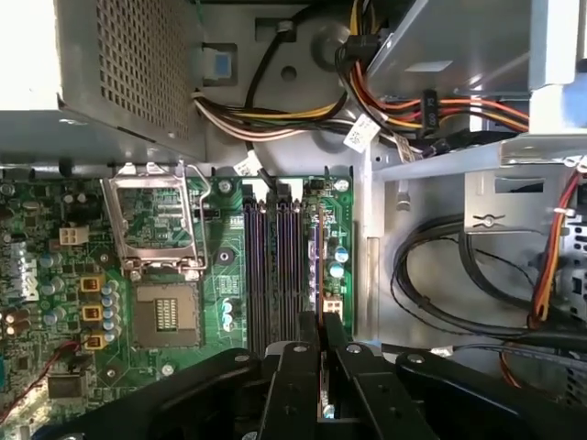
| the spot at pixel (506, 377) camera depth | 8.7 in |
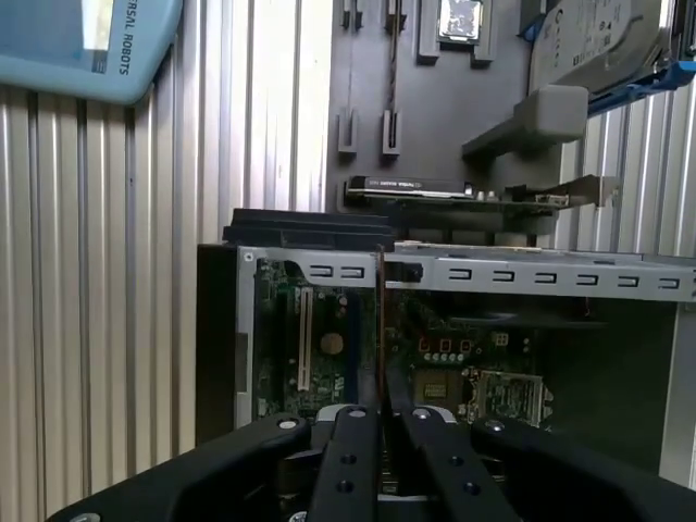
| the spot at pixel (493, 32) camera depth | 14.0 in |
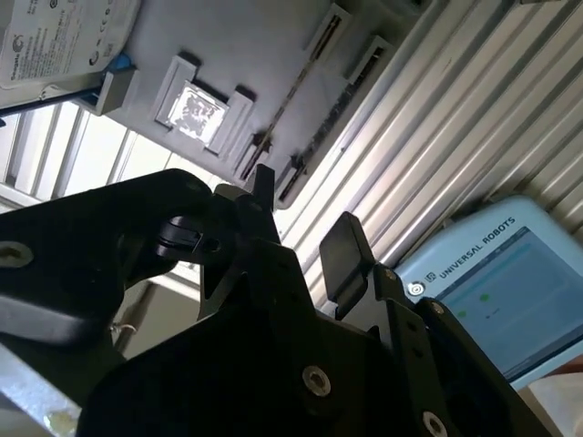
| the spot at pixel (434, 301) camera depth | 4.5 in |
